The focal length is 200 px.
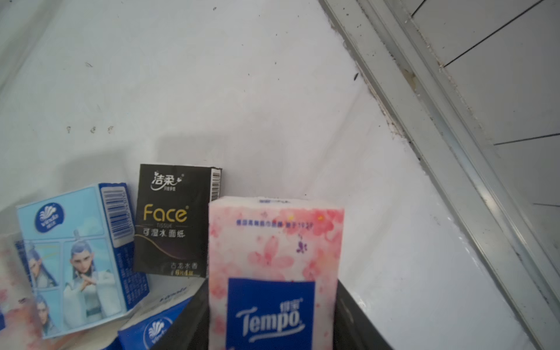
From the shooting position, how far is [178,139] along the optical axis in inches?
5.43

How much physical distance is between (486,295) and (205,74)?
241mm

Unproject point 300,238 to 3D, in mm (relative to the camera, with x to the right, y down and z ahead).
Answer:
(10, 20, 68)

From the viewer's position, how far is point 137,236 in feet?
0.382

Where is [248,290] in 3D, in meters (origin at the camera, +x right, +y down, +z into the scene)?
(-0.008, 0.037, 0.067)

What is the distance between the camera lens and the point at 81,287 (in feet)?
0.360

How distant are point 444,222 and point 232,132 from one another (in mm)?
158

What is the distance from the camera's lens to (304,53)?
0.141m

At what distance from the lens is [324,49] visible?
0.141 m

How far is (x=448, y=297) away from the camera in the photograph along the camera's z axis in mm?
133

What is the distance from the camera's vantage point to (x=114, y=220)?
119 millimetres

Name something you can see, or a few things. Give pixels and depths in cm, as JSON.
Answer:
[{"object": "side wall rail", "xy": [439, 145], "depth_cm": 14.2}, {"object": "pink flowered packet", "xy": [272, 242], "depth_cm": 6.7}, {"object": "black packet", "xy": [173, 218], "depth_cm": 11.5}]

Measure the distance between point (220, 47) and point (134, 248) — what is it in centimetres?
14.1

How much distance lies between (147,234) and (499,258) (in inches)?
9.22

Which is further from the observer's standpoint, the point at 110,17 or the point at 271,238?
the point at 110,17

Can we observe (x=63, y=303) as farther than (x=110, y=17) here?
No

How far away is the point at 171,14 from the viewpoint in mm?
142
